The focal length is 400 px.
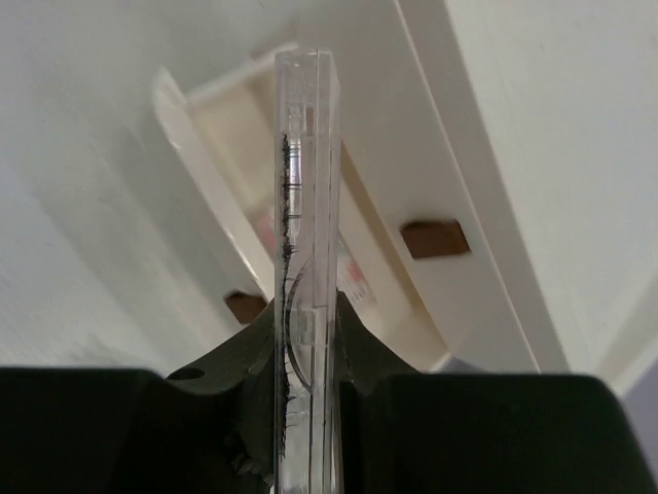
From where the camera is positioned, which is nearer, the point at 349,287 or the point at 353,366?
the point at 353,366

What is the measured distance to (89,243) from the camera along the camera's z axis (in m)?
0.303

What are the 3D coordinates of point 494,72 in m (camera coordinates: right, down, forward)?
(0.065, -0.071, 0.157)

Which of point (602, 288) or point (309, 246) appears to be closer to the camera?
point (309, 246)

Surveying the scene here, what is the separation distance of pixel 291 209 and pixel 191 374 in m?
0.043

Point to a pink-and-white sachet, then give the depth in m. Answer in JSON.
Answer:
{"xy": [354, 277], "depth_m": 0.312}

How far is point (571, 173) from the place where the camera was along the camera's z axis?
203 millimetres

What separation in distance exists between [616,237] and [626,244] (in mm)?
14

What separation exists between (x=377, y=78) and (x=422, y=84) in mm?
26

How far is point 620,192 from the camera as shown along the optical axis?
23.3 centimetres

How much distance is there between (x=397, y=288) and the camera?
338mm

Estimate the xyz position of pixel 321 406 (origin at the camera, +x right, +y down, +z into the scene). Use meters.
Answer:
(-0.002, 0.038, 0.099)

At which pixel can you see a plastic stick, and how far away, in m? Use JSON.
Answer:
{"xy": [306, 185], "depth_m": 0.095}

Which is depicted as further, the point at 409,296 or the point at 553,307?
the point at 409,296

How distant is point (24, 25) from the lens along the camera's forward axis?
27.0 centimetres

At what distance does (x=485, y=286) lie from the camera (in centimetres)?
21.7

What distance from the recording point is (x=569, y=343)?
214 mm

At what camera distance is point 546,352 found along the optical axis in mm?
221

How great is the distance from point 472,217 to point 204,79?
25.8 centimetres
